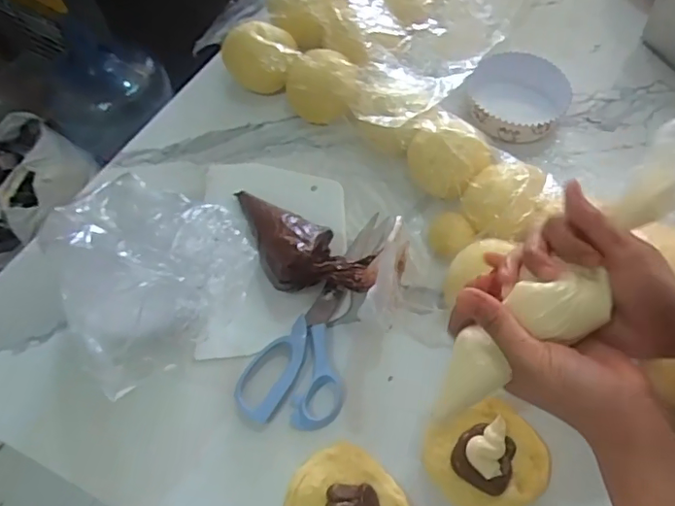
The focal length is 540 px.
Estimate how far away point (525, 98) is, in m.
0.532
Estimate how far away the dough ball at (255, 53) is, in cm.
54.7
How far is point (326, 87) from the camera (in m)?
0.505
